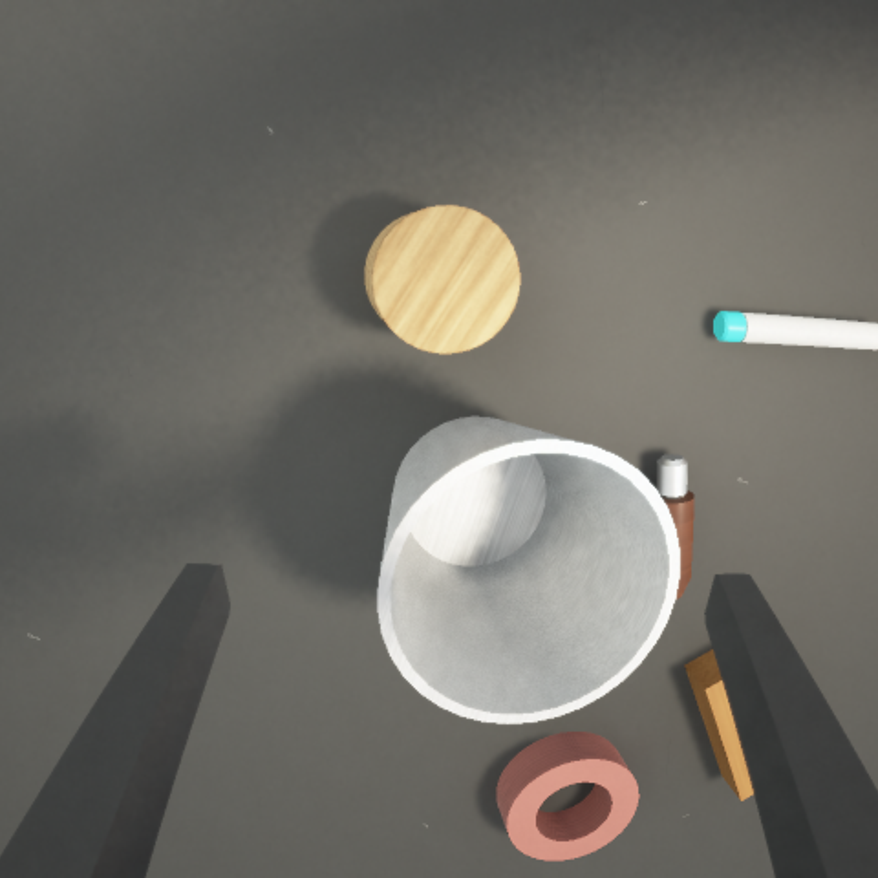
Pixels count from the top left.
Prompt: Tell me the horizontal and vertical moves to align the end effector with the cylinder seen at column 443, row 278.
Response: 0.8 centimeters to the left, 3.4 centimeters up

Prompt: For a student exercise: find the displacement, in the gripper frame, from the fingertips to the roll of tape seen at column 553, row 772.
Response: 3.2 centimeters to the right, 14.5 centimeters down, 6.1 centimeters forward

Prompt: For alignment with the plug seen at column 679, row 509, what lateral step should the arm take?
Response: 7.1 centimeters to the right

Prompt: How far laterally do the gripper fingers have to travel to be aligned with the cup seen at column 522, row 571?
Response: 1.7 centimeters to the right

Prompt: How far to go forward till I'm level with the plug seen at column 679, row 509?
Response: Around 9.9 centimeters

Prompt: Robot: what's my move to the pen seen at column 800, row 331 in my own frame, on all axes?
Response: 11.6 centimeters to the right, 0.4 centimeters up, 13.0 centimeters forward

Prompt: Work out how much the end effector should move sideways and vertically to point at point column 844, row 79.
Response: 14.0 centimeters to the right, 9.4 centimeters up

